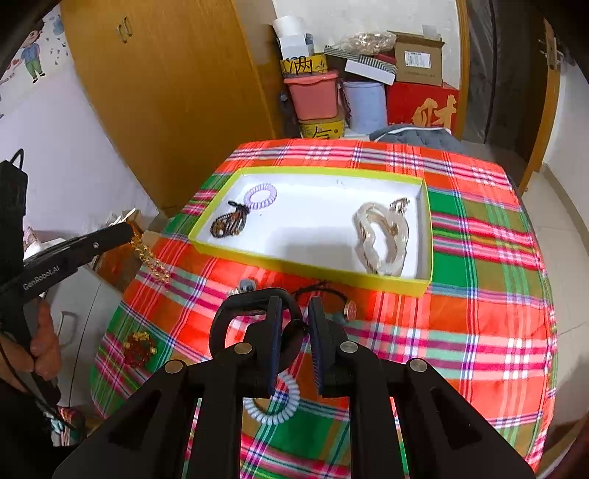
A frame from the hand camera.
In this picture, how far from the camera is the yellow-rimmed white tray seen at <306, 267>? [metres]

0.217 m

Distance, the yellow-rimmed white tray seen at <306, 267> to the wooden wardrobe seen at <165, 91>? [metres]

0.839 m

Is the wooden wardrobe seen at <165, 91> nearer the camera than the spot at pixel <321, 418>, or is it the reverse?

the spot at pixel <321, 418>

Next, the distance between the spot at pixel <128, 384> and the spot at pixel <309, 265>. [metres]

0.273 m

